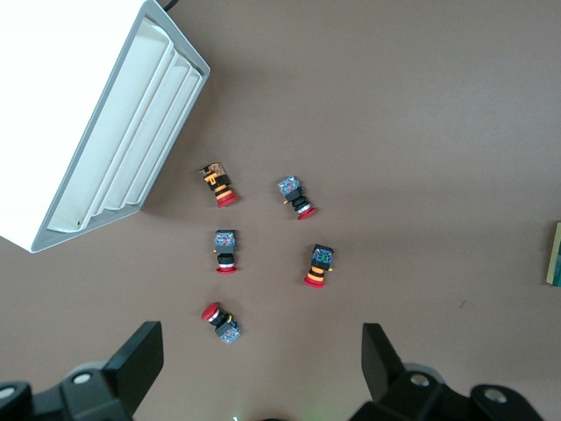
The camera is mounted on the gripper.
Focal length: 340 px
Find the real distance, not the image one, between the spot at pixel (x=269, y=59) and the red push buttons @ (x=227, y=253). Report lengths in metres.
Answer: Close to 0.349 m.
